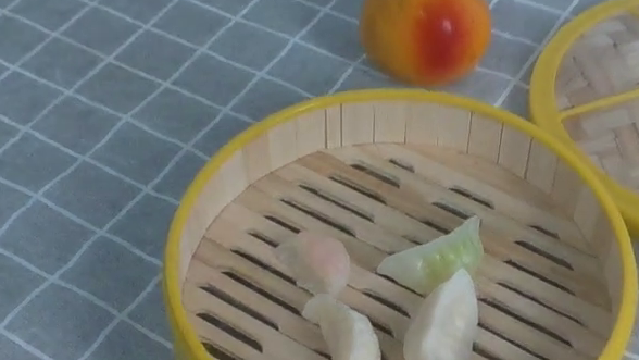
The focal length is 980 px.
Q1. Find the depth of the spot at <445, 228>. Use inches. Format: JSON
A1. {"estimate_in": 20.3}

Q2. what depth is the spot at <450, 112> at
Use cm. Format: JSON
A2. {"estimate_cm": 52.8}

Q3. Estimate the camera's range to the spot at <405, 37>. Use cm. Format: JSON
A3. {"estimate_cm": 57.9}

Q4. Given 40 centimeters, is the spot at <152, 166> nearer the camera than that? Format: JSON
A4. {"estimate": false}

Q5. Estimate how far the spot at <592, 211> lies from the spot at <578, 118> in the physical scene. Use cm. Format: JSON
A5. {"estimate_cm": 10.4}

